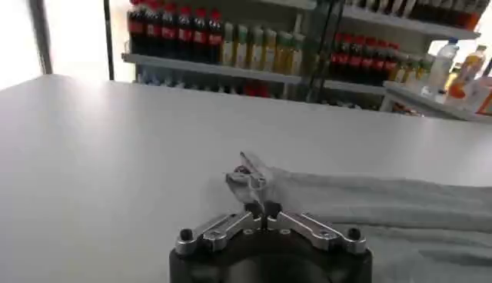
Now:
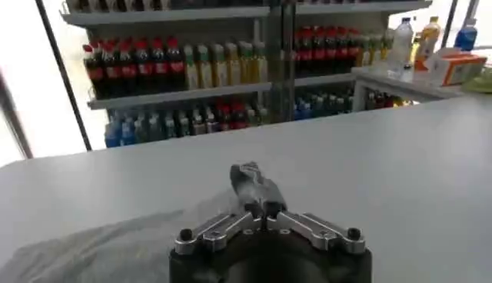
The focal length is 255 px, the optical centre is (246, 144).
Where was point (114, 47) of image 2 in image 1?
[159, 7]
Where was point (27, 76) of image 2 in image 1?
[68, 20]
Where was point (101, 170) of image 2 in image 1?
[136, 99]
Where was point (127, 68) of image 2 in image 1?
[167, 30]
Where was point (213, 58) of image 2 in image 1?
[251, 40]
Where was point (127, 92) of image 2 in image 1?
[161, 53]
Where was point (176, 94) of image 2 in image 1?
[207, 66]
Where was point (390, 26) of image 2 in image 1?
[430, 51]
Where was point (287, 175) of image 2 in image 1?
[315, 142]
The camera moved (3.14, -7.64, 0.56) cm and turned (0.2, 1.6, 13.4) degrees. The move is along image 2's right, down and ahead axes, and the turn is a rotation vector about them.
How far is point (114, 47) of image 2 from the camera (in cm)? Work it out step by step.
In image 1: (159, 7)
Lens distortion: small
Corrected for the turn = (159, 7) rotated by (-0.2, -1.6, -13.4) degrees = (121, 31)
Disparity in y = 31 - 47 = -16 px
Pixels from centre = 31 - 144 = -113 px
Depth = (focal length * move down - pixels from centre * move ahead) / disparity = (255 * (-7.64) - (-113) * 0.56) / (-16) = (-1948.2 - (-63.28)) / (-16) = -1884.92 / (-16) = 117.8 cm
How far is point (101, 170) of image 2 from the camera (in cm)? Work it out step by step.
In image 1: (136, 99)
Lens distortion: small
Corrected for the turn = (136, 99) rotated by (-0.2, -1.6, -13.4) degrees = (120, 127)
Disparity in y = 127 - 170 = -43 px
Pixels from centre = 127 - 144 = -17 px
Depth = (focal length * move down - pixels from centre * move ahead) / disparity = (255 * (-7.64) - (-17) * 0.56) / (-43) = (-1948.2 - (-9.52)) / (-43) = -1938.68 / (-43) = 45.1 cm
